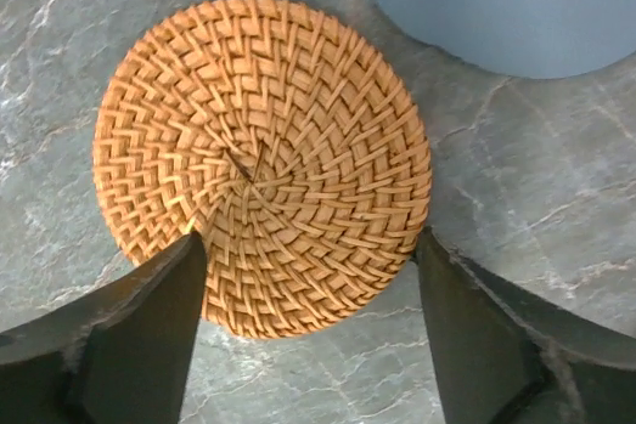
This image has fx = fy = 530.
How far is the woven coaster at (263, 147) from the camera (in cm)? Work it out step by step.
Real size: about 9.5 cm
Opposite edges: (127, 56), (399, 268)
Size in the image = sqrt((399 - 127)^2 + (268 - 56)^2) = 345 px
Distance from the camera = focal length * real size / size in the image = 530 * 9.5 / 345 = 14.6 cm
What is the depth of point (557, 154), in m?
0.14
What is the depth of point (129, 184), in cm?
14.9
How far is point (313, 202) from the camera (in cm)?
14.2
